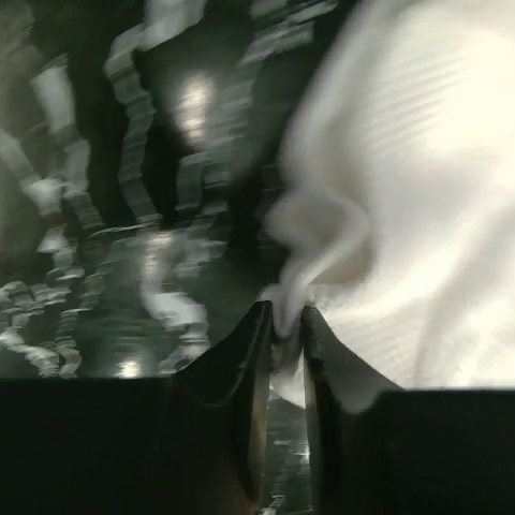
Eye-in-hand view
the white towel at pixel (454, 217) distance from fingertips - 7 centimeters
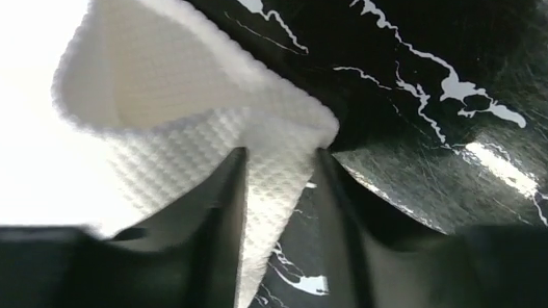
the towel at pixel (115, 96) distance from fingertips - 7 centimeters
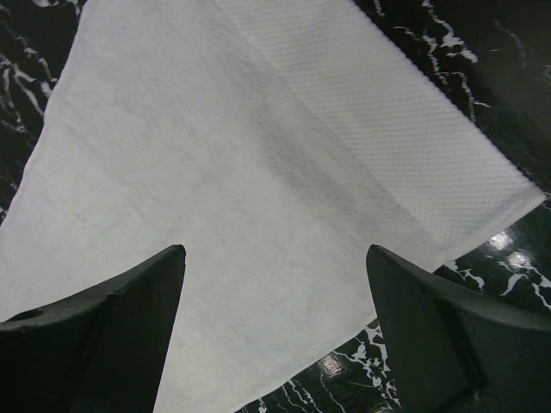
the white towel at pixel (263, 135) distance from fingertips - 17 centimeters
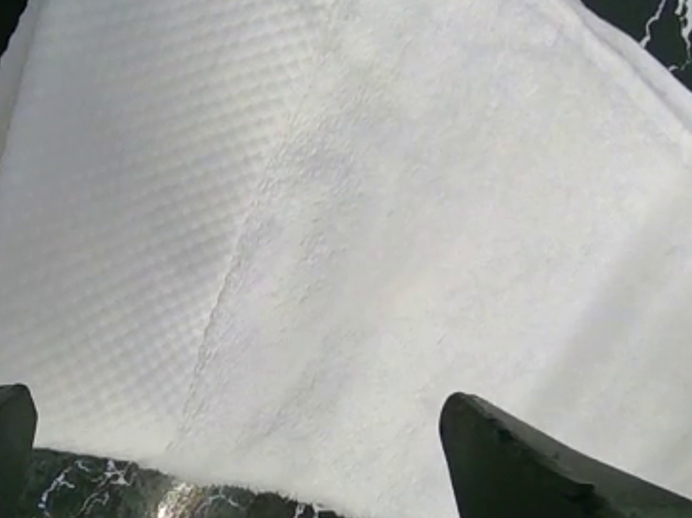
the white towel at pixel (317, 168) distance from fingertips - 10 centimeters
